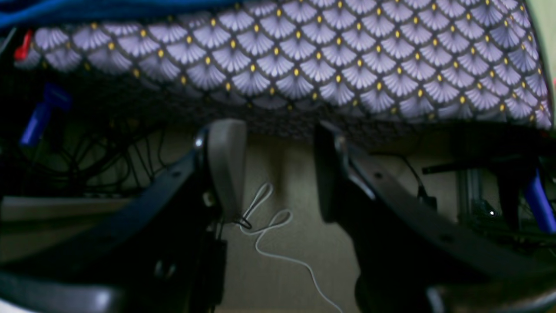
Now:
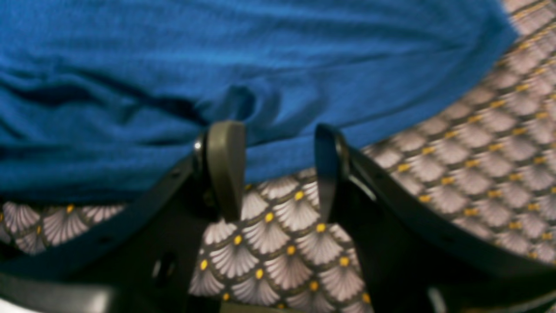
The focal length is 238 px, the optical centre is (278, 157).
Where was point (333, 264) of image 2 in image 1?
[312, 56]
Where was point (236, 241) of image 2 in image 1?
[232, 45]
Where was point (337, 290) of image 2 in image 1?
[316, 73]
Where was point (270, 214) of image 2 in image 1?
[257, 25]
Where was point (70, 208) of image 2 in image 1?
[94, 25]
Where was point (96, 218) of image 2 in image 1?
[116, 32]
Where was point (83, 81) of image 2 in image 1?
out of view
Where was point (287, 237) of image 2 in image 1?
[273, 41]
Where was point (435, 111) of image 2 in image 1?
out of view
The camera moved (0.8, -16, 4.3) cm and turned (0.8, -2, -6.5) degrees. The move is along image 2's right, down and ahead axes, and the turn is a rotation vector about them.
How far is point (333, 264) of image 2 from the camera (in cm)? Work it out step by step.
Same point in image 1: (312, 56)
Lens distortion: small
With the camera's turn undone = (312, 56) rotated by (-0.8, 2, 6.5) degrees = (331, 64)
Disparity in y = 64 - 264 = -200 px
Pixels from centre = 64 - 157 = -93 px
Depth = (focal length * move down - pixels from centre * move ahead) / disparity = (238 * (-16) - (-93) * 4.3) / (-200) = (-3808 - (-399.9)) / (-200) = -3408.1 / (-200) = 17.0 cm
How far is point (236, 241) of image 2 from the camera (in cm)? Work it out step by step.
Same point in image 1: (232, 45)
Lens distortion: small
With the camera's turn undone = (232, 45) rotated by (-0.8, 2, 6.5) degrees = (253, 46)
Disparity in y = 46 - 241 = -195 px
Pixels from centre = 46 - 157 = -111 px
Depth = (focal length * move down - pixels from centre * move ahead) / disparity = (238 * (-16) - (-111) * 4.3) / (-195) = (-3808 - (-477.3)) / (-195) = -3330.7 / (-195) = 17.1 cm
